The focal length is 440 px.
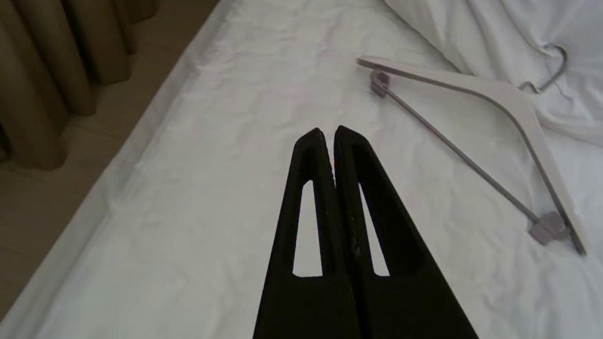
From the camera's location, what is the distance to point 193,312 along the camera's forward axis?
1.668 ft

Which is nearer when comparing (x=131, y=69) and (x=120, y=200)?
(x=120, y=200)

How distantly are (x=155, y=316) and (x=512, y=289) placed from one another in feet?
1.474

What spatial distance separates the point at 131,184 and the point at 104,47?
0.860 meters

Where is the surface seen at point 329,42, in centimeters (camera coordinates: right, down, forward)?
(5.0, -22.7, 78.0)

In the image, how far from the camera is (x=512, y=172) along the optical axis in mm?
683

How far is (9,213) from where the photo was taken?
118.3cm

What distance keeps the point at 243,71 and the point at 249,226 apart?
0.897 ft

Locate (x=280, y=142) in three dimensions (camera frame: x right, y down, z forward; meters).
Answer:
(-0.031, -0.041, 0.655)

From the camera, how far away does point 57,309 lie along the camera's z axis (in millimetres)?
483

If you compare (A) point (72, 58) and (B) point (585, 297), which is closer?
(B) point (585, 297)

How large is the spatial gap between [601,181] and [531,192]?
4.90 inches

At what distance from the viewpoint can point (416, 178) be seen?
658 millimetres

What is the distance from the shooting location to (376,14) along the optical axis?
82.9 centimetres

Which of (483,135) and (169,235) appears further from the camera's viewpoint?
(483,135)

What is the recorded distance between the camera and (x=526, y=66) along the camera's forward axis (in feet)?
2.285

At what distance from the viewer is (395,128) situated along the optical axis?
0.702 metres
